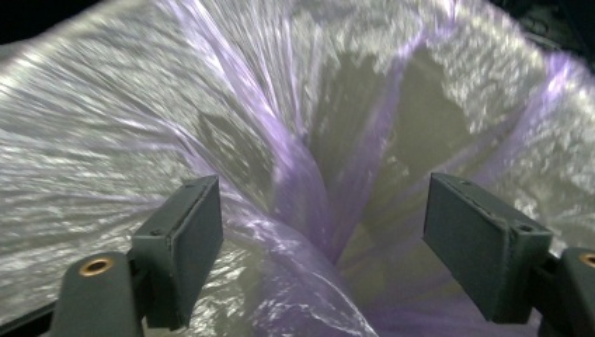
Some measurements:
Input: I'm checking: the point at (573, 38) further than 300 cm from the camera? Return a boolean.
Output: false
